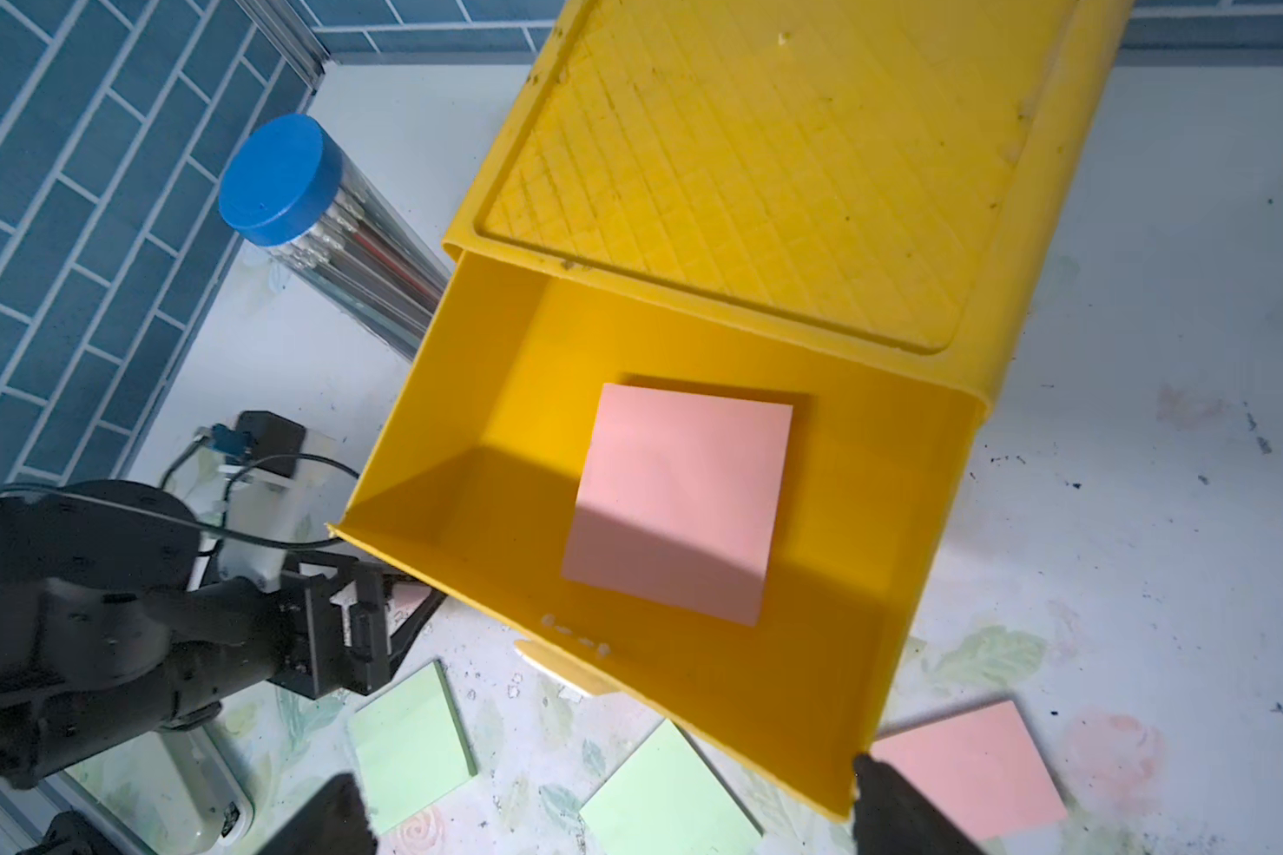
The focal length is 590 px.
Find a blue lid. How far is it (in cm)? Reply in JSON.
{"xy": [283, 175], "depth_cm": 29.6}
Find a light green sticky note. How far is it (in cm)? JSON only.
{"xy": [670, 826], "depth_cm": 34.1}
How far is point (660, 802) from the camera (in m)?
0.346
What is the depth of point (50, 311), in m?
0.557
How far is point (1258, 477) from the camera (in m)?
0.303
